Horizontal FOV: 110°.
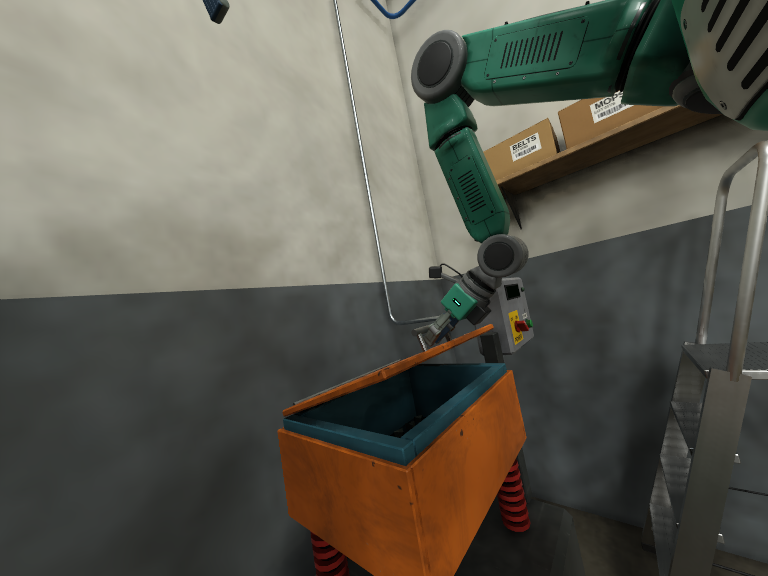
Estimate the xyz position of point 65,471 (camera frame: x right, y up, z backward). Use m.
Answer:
(-0.580, -0.334, -0.490)

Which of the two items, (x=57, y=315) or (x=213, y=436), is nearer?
(x=57, y=315)

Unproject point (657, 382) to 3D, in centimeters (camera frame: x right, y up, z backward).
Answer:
(108.2, -37.4, -106.4)

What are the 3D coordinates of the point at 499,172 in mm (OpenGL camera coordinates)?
(516, 516, -1202)

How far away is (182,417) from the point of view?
626 millimetres

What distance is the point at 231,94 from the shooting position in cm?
87.1

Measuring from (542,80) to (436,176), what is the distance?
1.342 metres

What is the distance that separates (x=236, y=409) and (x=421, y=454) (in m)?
0.565

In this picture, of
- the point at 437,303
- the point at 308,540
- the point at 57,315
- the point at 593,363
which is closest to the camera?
the point at 57,315

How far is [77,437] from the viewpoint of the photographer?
507 mm

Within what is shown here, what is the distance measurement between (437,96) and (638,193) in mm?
1115

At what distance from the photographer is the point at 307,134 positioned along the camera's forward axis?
1082mm

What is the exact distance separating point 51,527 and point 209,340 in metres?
0.383

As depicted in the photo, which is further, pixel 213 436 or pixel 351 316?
pixel 351 316

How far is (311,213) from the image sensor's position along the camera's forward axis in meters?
1.022

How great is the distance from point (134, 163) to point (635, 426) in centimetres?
191.8

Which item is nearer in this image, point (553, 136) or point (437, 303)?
point (553, 136)

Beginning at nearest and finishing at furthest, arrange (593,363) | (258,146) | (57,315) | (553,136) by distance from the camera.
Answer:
(57,315), (258,146), (553,136), (593,363)

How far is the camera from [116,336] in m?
0.571

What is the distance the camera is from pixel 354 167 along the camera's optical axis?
4.136 feet

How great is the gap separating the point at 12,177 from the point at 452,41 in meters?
0.837

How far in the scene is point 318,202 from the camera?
1058 mm

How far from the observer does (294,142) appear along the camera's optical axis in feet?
3.364
